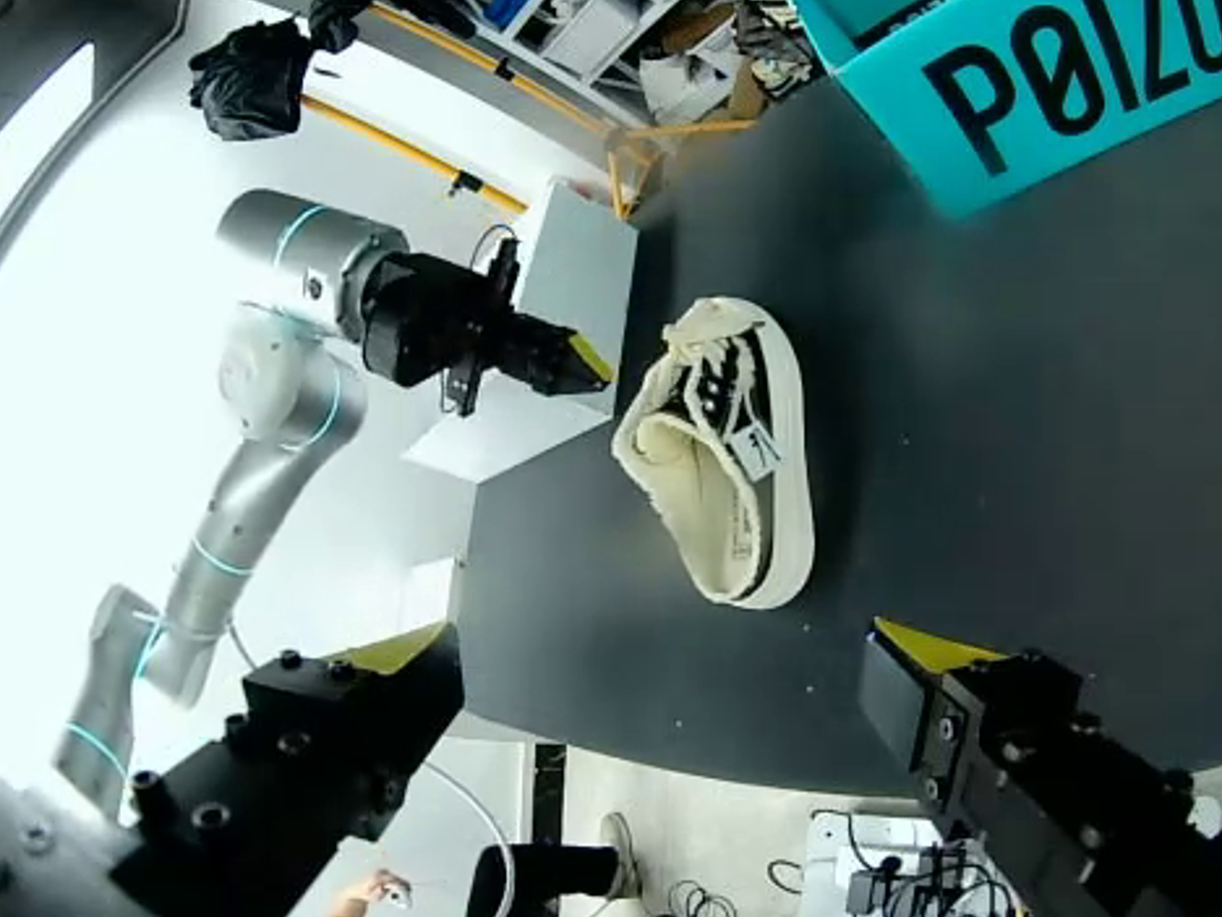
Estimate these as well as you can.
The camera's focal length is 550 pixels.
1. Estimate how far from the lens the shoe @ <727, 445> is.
Estimated at 0.344 m.
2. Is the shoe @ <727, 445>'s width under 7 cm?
No.
